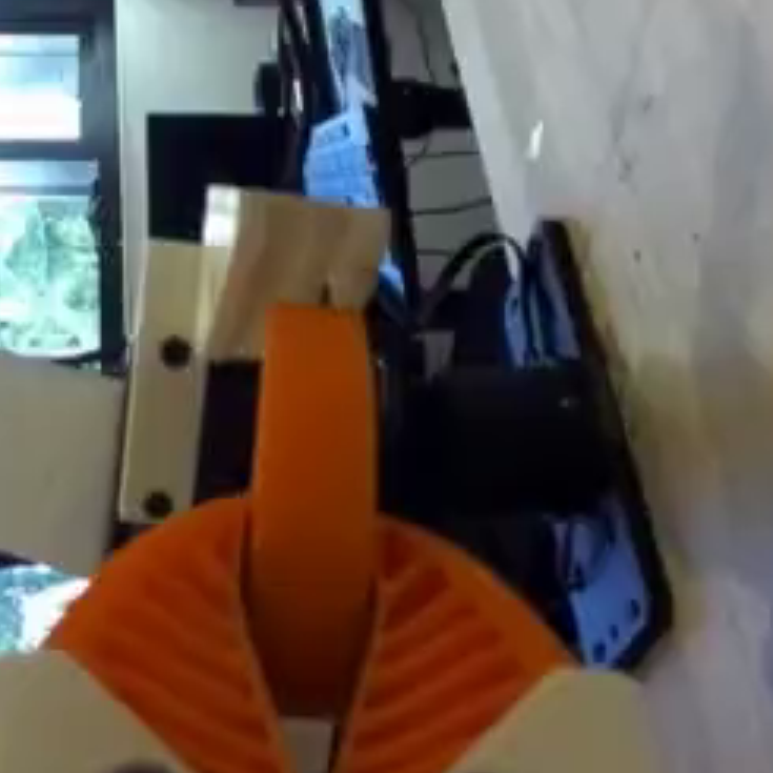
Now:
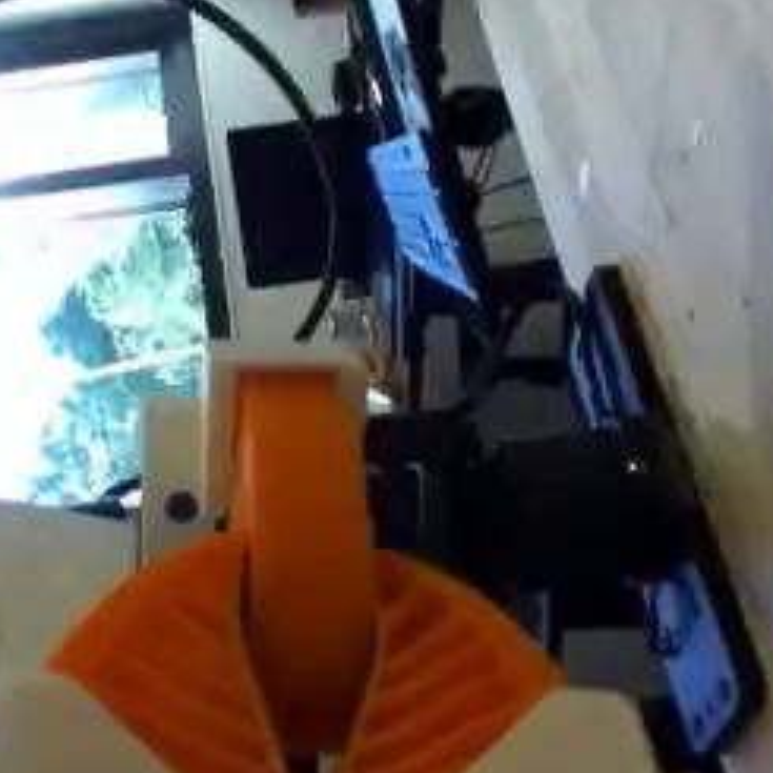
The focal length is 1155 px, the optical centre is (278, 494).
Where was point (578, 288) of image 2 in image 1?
[521, 240]
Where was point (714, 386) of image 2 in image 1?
[654, 322]
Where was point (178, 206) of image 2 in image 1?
[82, 192]
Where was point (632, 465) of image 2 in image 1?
[565, 401]
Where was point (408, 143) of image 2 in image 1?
[348, 120]
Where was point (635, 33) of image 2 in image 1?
out of view
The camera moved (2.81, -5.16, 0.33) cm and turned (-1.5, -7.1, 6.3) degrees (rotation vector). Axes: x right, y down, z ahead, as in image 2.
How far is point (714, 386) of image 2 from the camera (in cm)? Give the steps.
Match in image 1: (654, 322)
Lens distortion: small
Corrected for the turn = (654, 322) rotated by (1.5, 7.1, -6.3) degrees = (797, 231)
Parallax in y = 231 - 386 = -155 px
Pixels from centre = 231 - 494 = -263 px
Depth = (focal length * move down - pixels from centre * move ahead) / parallax = (1155 * (-5.16) - (-263) * 0.33) / (-155) = (-5959.8 - (-86.79)) / (-155) = -5873.01 / (-155) = 37.9 cm
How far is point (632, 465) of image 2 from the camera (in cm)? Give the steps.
Match in image 1: (565, 401)
Lens distortion: small
Corrected for the turn = (565, 401) rotated by (1.5, 7.1, -6.3) degrees = (709, 326)
Parallax in y = 326 - 465 = -139 px
Pixels from centre = 326 - 494 = -168 px
Depth = (focal length * move down - pixels from centre * move ahead) / parallax = (1155 * (-5.16) - (-168) * 0.33) / (-139) = (-5959.8 - (-55.44)) / (-139) = -5904.36 / (-139) = 42.5 cm
